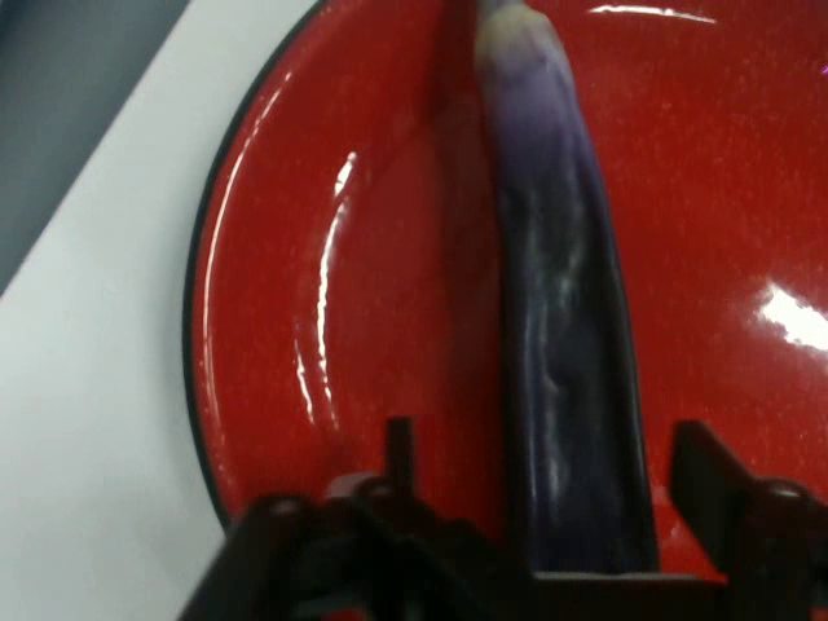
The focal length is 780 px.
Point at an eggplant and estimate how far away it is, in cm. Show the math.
Location: (568, 388)
Edge pixels: (502, 293), (621, 279)
Size in the image = √((621 - 502)² + (293 - 279)²) = 120 px
Real size ≈ 3.2 cm
Depth = focal length · real size / size in the image = 780 · 3.2 / 120 = 20.8 cm
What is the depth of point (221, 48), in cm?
25.3
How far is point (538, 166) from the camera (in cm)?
21.5
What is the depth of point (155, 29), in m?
0.254
